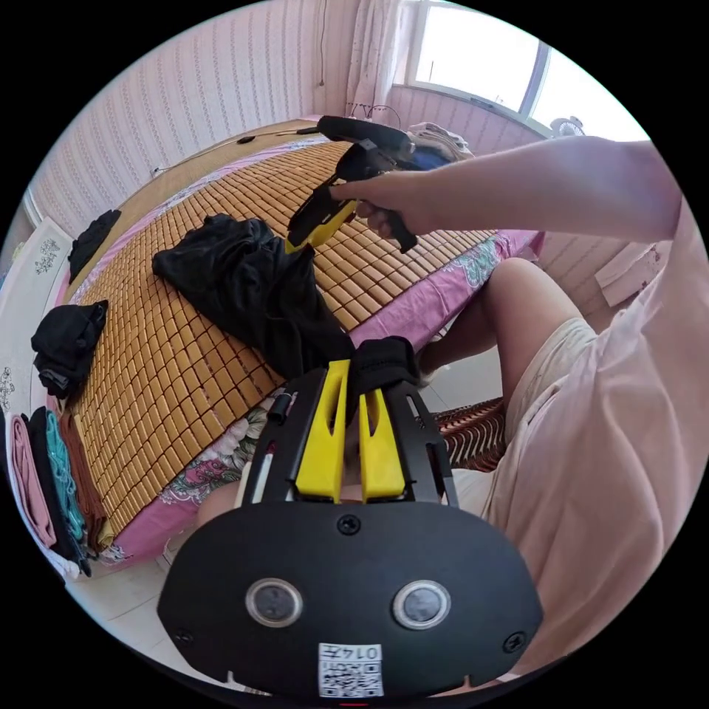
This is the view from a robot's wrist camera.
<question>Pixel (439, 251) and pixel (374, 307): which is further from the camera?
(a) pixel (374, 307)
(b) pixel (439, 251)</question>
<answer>b</answer>
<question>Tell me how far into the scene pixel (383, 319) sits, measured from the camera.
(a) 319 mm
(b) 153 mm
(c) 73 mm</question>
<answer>a</answer>
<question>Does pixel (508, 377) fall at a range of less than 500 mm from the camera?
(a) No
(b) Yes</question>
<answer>b</answer>
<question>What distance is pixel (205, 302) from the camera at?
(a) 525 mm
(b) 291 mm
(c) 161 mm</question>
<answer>b</answer>
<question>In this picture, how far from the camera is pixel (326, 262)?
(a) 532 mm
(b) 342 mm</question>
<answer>b</answer>
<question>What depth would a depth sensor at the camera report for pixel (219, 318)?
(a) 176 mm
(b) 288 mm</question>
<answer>b</answer>
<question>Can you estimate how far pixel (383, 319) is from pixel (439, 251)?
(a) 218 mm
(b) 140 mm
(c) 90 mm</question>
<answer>a</answer>
